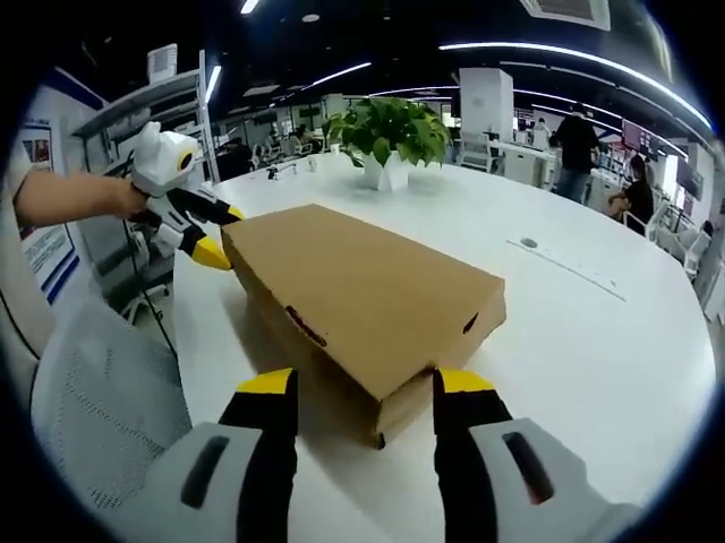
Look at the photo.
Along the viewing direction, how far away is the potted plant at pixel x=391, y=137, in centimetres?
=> Around 56.8 centimetres.
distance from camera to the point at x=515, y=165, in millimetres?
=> I'd estimate 2331 millimetres.
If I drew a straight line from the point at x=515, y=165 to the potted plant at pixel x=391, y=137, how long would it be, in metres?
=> It's about 2.696 metres.
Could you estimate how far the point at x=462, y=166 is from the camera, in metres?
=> 2.958 metres, roughly.
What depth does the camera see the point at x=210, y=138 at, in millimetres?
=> The camera is 1524 millimetres from the point at x=210, y=138.
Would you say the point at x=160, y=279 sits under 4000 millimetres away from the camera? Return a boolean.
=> true
